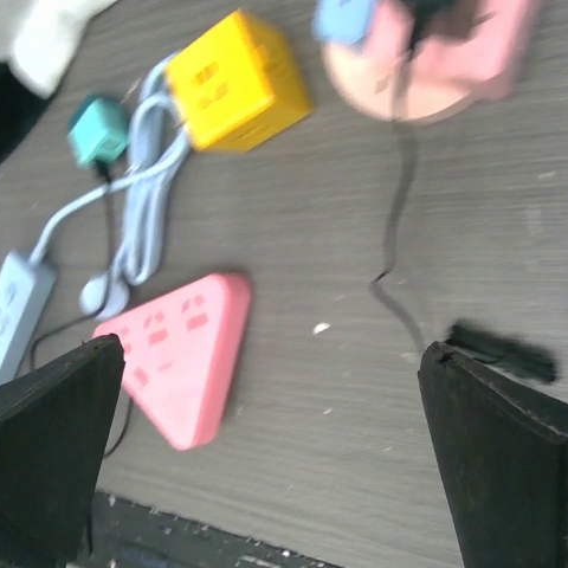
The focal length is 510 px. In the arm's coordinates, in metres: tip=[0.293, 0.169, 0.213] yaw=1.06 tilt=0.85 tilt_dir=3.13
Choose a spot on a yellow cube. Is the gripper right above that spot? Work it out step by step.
Yellow cube: at (238, 89)
Going straight down, the gripper lands at: (424, 275)
Error right in the picture ≈ -0.096 m
Error up in the picture ≈ 0.110 m
Picture right, in the arm's axes = (cos(yaw), sin(yaw)) = (cos(1.06), sin(1.06)) = (0.489, 0.872)
Picture up, in the arm's axes = (-sin(yaw), cos(yaw)) = (-0.872, 0.489)
Move = error right × picture right + error up × picture up = -0.096 × (0.489, 0.872) + 0.110 × (-0.872, 0.489) = (-0.143, -0.030) m
Target = tip + move = (0.293, 0.169) + (-0.143, -0.030) = (0.150, 0.139) m
Distance to move = √((-0.143)² + (-0.030)²) = 0.146 m
Lined up (within 0.02 m)? 0.146 ≥ 0.02, so no
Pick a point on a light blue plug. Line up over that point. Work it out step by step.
Light blue plug: at (98, 124)
Going straight down, the gripper lands at: (424, 275)
Error right in the picture ≈ -0.237 m
Error up in the picture ≈ 0.104 m
Picture right, in the arm's axes = (cos(yaw), sin(yaw)) = (cos(1.06), sin(1.06)) = (0.489, 0.872)
Picture up, in the arm's axes = (-sin(yaw), cos(yaw)) = (-0.872, 0.489)
Move = error right × picture right + error up × picture up = -0.237 × (0.489, 0.872) + 0.104 × (-0.872, 0.489) = (-0.207, -0.156) m
Target = tip + move = (0.293, 0.169) + (-0.207, -0.156) = (0.086, 0.013) m
Distance to move = √((-0.207)² + (-0.156)²) = 0.259 m
Lined up before the move (within 0.02 m)? 0.259 ≥ 0.02, so no
